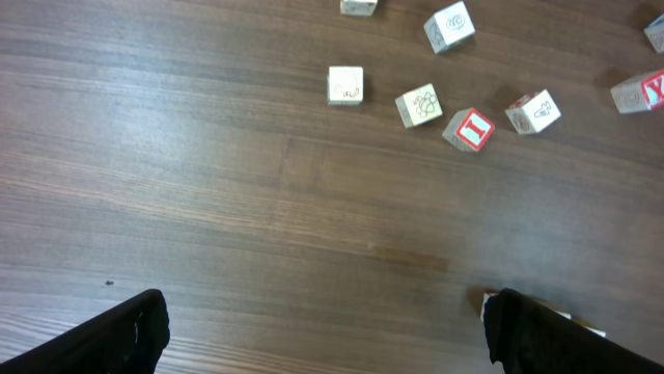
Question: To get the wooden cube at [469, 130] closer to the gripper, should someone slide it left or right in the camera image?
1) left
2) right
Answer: 1

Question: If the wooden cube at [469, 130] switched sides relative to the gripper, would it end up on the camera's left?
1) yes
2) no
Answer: 1

